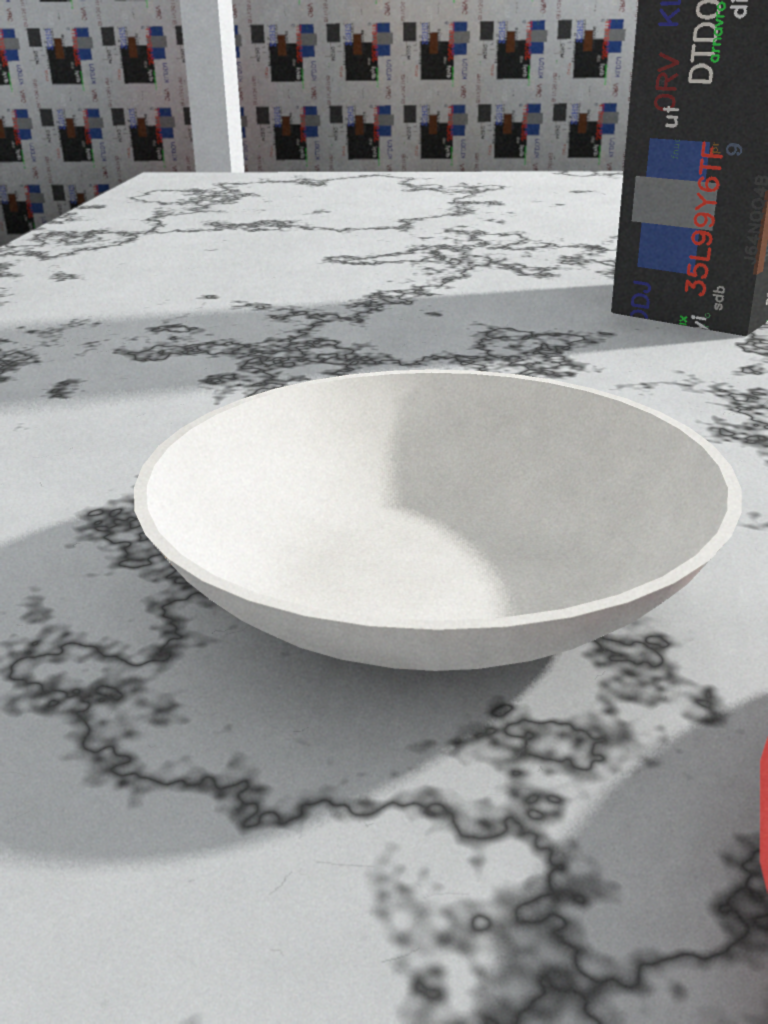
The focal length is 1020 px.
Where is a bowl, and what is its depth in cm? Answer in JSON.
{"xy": [437, 514], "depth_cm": 29.2}
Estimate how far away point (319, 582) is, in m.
0.259
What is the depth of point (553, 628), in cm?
19.1
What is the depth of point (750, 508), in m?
0.301
